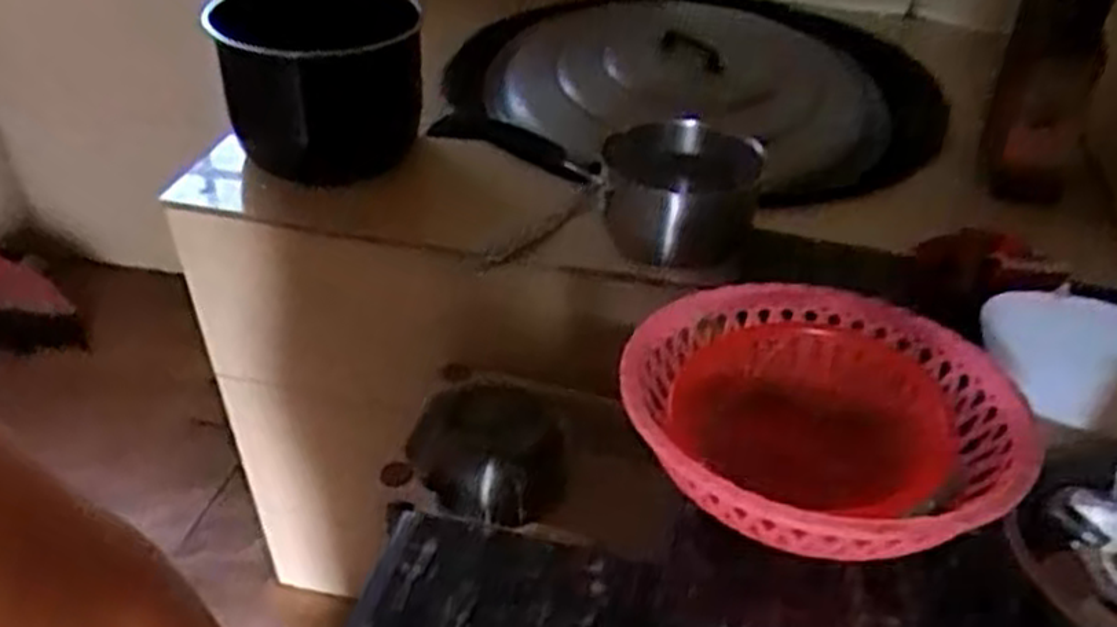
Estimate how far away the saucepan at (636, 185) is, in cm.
109.0
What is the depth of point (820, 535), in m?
0.64
